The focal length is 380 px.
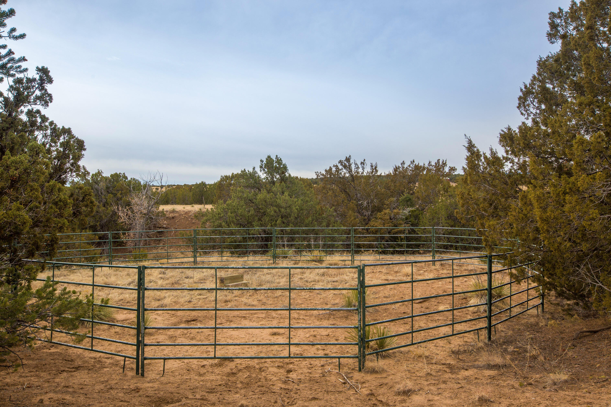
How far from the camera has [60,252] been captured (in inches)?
570

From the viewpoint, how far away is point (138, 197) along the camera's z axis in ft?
80.2

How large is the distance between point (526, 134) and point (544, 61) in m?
11.2

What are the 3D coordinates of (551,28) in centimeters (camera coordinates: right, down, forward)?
(1018, -726, 1566)

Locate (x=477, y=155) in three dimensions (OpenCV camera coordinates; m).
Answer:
(4.12, -1.16, 9.06)

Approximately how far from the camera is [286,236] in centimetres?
1636

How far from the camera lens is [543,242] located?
6.44 m

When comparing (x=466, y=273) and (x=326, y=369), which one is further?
(x=466, y=273)

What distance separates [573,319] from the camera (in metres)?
7.37

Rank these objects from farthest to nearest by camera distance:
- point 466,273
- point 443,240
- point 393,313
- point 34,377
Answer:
point 443,240
point 466,273
point 393,313
point 34,377

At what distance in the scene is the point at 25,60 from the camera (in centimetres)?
1031

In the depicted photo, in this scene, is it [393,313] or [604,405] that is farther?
[393,313]

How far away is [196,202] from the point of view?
155ft

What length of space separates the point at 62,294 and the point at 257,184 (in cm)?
1760

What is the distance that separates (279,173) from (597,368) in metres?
18.4

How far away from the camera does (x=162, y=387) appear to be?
5.08m

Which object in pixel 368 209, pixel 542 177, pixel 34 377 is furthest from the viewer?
pixel 368 209

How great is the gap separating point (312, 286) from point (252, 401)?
643 cm

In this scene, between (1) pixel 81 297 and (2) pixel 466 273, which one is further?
(2) pixel 466 273

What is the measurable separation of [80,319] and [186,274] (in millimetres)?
8691

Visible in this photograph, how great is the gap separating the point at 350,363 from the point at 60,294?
4131mm

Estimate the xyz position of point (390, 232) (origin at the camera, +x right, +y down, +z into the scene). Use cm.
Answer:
(460, 159, 2055)

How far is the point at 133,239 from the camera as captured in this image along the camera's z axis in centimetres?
1148
